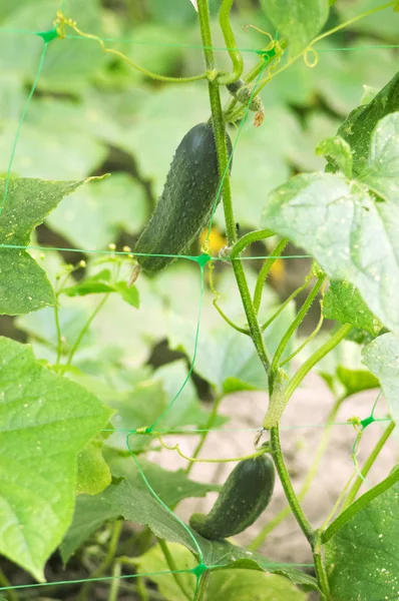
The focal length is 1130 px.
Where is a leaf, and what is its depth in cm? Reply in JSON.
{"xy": [181, 534], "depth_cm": 74.4}
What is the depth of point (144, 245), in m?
0.755
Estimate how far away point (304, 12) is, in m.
0.590
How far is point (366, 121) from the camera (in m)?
0.713
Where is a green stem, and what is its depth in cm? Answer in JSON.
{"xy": [306, 484], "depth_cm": 100.8}
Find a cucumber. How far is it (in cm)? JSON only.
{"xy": [182, 199], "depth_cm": 71.3}
